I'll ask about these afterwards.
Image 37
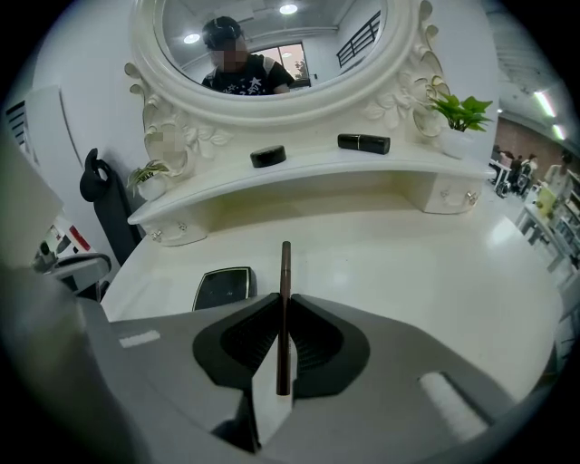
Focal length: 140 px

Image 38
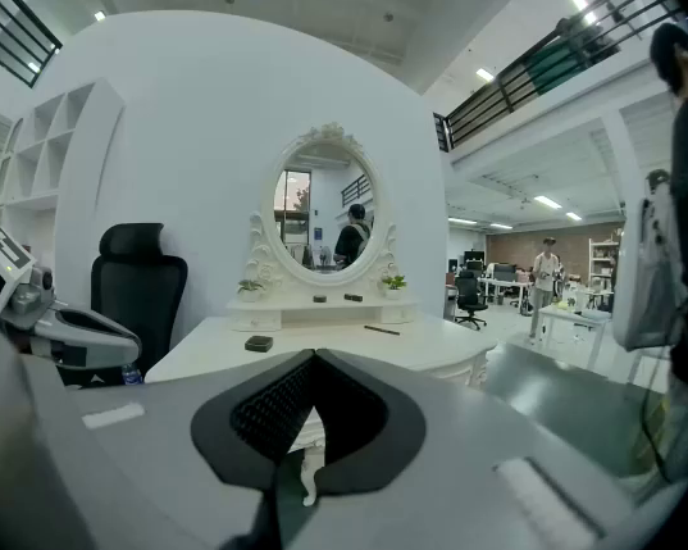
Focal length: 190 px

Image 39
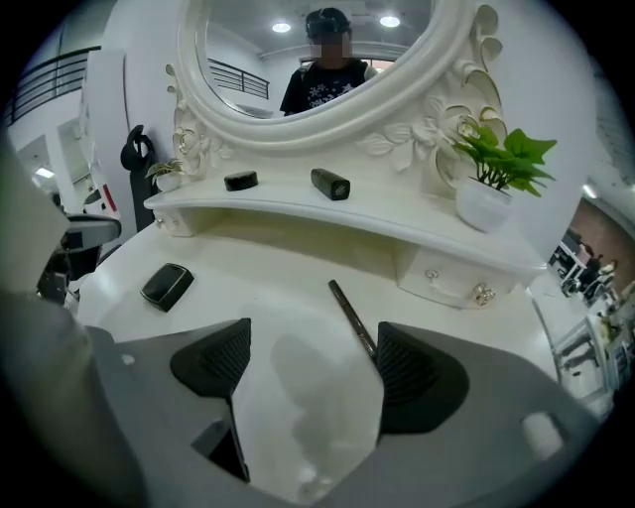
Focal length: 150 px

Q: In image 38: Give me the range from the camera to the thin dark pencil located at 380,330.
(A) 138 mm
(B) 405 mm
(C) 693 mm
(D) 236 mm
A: C
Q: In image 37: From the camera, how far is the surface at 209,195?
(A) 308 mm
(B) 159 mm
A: B
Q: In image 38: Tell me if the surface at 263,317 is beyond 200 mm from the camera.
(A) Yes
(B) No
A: A
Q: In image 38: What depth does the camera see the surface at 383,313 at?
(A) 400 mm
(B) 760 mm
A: B
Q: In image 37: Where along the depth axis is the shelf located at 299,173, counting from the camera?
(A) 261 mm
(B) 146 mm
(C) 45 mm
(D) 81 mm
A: B
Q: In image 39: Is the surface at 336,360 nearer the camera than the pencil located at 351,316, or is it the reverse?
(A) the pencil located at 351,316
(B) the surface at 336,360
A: B
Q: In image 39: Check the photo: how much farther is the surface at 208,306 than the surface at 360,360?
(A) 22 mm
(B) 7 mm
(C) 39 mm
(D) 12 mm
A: C
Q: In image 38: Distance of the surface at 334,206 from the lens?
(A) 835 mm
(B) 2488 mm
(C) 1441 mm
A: A
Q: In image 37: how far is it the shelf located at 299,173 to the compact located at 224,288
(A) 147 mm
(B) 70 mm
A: A
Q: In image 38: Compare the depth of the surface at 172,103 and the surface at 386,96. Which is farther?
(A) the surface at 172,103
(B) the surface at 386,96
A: B
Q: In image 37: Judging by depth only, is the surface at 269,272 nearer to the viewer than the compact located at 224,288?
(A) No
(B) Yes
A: A
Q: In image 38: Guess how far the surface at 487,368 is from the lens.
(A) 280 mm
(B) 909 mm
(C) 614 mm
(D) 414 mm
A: C
